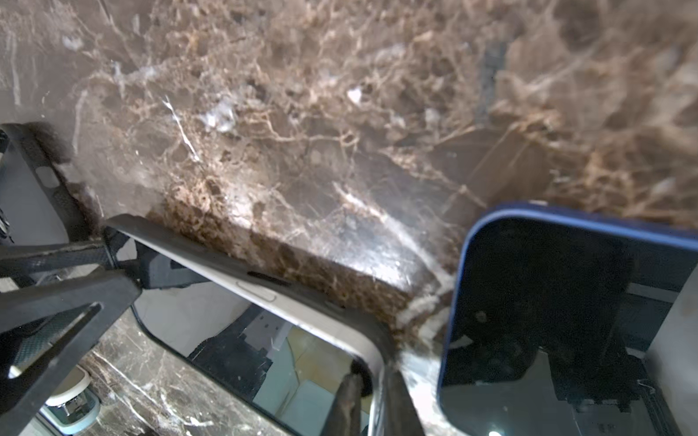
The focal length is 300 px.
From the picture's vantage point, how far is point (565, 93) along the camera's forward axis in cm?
6.0

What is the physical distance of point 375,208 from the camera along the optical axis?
0.299ft

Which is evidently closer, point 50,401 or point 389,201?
point 389,201

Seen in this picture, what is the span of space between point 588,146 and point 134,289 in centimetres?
18.5

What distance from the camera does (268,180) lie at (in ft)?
0.360

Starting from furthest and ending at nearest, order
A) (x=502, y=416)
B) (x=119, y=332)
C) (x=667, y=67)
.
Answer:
(x=119, y=332) > (x=502, y=416) > (x=667, y=67)

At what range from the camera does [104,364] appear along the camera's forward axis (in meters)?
0.266

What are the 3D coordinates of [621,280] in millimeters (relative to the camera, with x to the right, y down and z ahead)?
(57, 12, 56)

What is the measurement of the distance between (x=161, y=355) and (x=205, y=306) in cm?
9.1

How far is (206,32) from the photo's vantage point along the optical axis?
4.03 inches

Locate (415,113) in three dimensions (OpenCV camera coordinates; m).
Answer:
(0.018, -0.026, 0.076)

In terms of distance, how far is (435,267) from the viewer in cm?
8.7

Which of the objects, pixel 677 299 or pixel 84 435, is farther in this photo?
pixel 84 435

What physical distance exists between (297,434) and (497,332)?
109mm

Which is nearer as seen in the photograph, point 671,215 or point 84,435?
point 671,215

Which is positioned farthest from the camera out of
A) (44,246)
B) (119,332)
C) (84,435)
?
(84,435)

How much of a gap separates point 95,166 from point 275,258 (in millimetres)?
119

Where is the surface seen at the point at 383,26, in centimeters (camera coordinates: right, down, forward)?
(0.9, -4.5, 7.4)

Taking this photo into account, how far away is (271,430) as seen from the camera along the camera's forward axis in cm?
16.7

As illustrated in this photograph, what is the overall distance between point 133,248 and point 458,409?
0.165 m

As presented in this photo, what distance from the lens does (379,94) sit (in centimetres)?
8.0

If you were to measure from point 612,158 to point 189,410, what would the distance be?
0.261 meters

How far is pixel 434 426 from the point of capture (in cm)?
10.7
